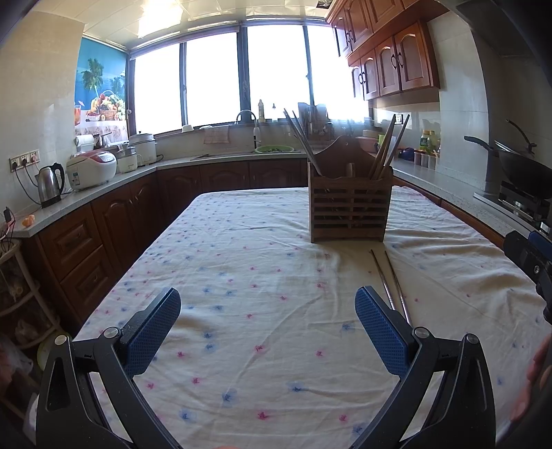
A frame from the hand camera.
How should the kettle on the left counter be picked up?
By its handle, keeping it upright
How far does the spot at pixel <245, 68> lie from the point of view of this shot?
around 170 centimeters
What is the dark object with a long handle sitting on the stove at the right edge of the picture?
It is a dark wok-like pan.
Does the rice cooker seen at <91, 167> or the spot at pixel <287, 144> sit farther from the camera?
the spot at pixel <287, 144>
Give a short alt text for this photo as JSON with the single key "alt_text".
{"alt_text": "A robot gripper's view of a kitchen table with a floral tablecloth and a brown slatted holder"}
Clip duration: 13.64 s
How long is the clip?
13.64 s
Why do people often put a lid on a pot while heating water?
A lid traps heat, so the water boils faster.
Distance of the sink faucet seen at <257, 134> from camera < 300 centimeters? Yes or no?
yes
